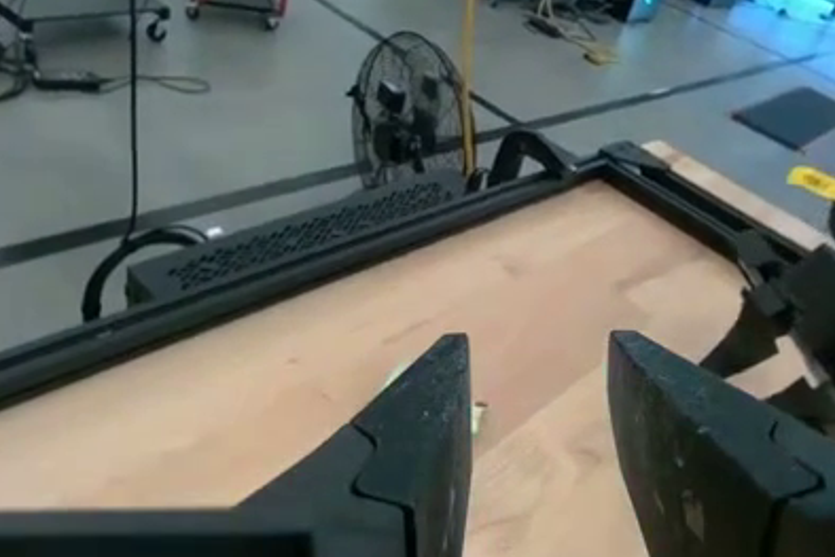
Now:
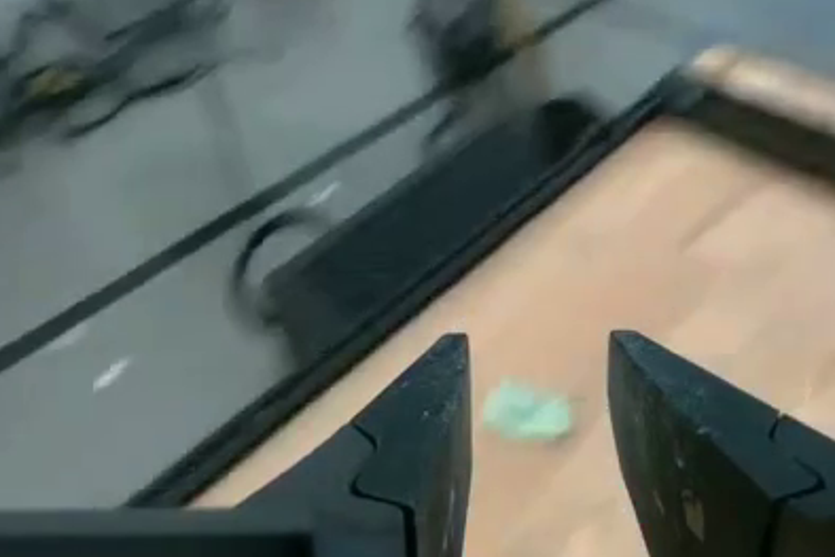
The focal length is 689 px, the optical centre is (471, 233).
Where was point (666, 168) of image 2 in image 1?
[604, 220]
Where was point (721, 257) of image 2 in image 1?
[651, 309]
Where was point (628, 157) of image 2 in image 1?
[568, 203]
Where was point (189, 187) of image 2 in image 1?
[69, 188]
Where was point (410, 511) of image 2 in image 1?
on the gripper
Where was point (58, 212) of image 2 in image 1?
out of view
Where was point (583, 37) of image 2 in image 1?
hidden
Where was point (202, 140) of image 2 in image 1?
[99, 147]
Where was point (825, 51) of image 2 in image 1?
hidden
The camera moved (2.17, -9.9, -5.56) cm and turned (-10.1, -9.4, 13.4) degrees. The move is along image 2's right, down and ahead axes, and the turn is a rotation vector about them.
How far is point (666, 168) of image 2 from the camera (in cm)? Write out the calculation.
Match in image 1: (604, 220)
Lens distortion: small
Corrected for the turn = (604, 220) rotated by (10.1, 9.4, -13.4) degrees = (708, 47)
Disparity in y = 47 - 168 = -121 px
Pixels from centre = 47 - 233 = -186 px
Depth = (focal length × move down - pixels from centre × move ahead) / disparity = (689 × (-9.9) - (-186) × (-5.56)) / (-121) = (-6821.1 - 1034.16) / (-121) = -7855.26 / (-121) = 64.9 cm
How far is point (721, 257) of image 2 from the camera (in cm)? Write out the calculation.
Match in image 1: (651, 309)
Lens distortion: small
Corrected for the turn = (651, 309) rotated by (10.1, 9.4, -13.4) degrees = (777, 129)
Disparity in y = 129 - 257 = -128 px
Pixels from centre = 129 - 233 = -104 px
Depth = (focal length × move down - pixels from centre × move ahead) / disparity = (689 × (-9.9) - (-104) × (-5.56)) / (-128) = (-6821.1 - 578.24) / (-128) = -7399.34 / (-128) = 57.8 cm
